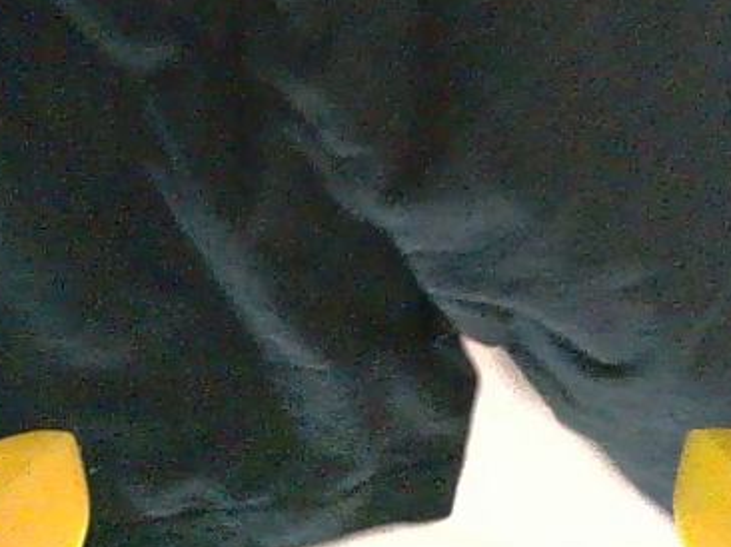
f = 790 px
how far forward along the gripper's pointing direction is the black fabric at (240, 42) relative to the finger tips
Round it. approx. 0.11 metres
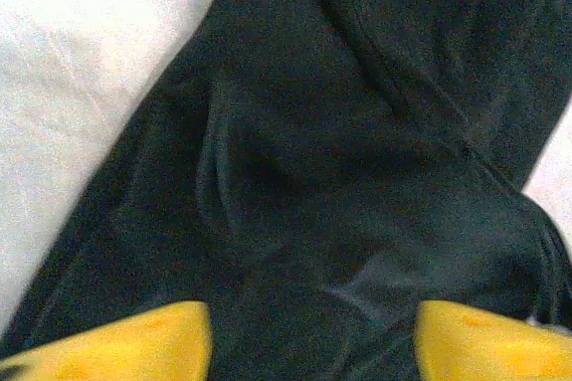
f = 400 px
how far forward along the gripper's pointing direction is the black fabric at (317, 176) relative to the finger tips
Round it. approx. 0.09 metres
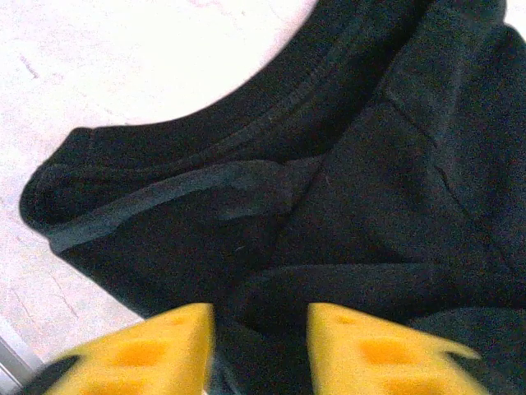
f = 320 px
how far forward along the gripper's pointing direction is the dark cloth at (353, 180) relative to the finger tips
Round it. approx. 0.08 metres
